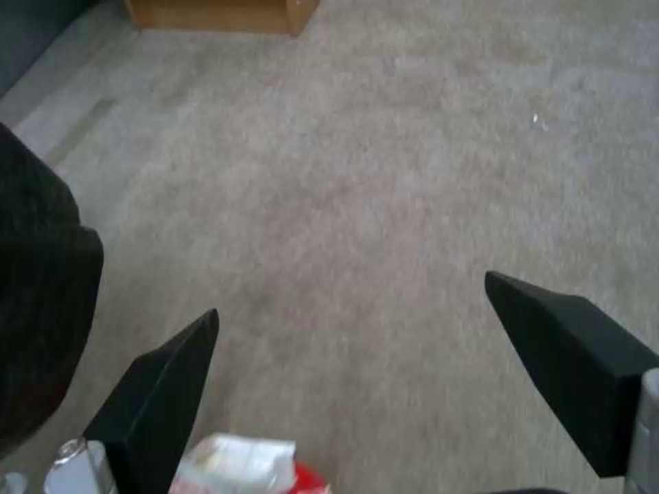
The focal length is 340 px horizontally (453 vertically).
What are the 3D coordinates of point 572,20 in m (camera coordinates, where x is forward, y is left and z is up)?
(0.583, -0.424, 0.293)

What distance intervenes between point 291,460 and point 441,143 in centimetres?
35.9

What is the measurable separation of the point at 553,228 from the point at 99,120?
28.11 inches

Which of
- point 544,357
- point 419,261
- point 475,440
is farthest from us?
point 419,261

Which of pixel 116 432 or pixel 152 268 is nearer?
pixel 116 432

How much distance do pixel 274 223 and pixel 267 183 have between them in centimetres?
6.1

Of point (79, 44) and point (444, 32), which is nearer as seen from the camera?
point (444, 32)

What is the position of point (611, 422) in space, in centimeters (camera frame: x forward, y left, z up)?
(7.6, -6.4, -3.1)

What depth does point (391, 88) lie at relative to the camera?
1.769ft

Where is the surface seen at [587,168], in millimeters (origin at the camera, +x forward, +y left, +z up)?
(405, -314, 69)

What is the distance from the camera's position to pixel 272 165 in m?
0.478

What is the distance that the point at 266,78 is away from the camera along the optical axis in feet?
1.973

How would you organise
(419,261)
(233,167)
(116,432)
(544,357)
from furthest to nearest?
(233,167) > (419,261) > (544,357) > (116,432)

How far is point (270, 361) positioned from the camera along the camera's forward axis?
0.326 m

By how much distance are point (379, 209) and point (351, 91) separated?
21.1cm

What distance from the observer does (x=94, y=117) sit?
0.604 meters

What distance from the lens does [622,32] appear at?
0.546m

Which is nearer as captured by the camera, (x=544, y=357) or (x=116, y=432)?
(x=116, y=432)

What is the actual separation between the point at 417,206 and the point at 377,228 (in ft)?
0.178

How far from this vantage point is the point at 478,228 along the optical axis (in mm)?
378

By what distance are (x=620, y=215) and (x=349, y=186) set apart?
30.4cm

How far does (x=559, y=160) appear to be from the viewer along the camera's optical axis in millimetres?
417

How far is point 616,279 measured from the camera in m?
0.327
